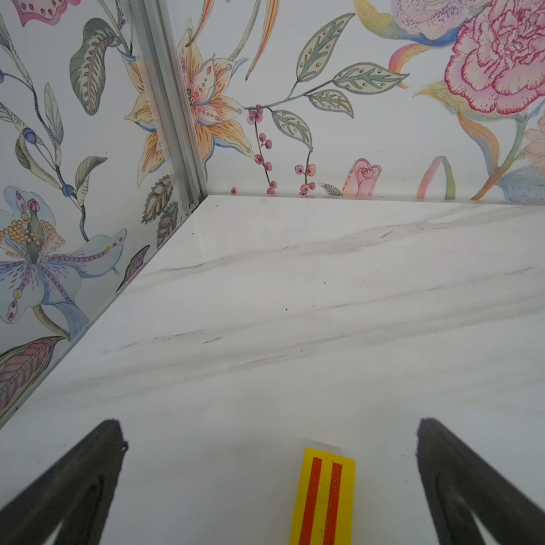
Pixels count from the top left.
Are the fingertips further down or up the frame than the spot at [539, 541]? up
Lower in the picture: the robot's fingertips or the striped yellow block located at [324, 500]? the striped yellow block located at [324, 500]
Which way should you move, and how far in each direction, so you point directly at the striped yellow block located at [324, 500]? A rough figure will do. right by 0.03 metres, down by 0.09 metres
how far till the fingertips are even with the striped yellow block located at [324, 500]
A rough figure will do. 0.03 metres
